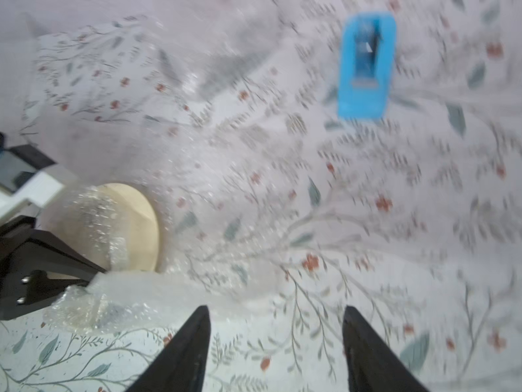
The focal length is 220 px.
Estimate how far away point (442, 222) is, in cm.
20.5
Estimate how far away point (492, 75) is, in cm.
23.2
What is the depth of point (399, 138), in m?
0.236
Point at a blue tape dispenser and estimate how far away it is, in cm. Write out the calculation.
Location: (367, 53)
Endpoints: (340, 63), (391, 67)
Apparent size = √((391 − 340)² + (67 − 63)²) = 51 px
Actual size ≈ 5.2 cm
Distance = focal length × actual size / apparent size = 220 × 5.2 / 51 = 22.4 cm
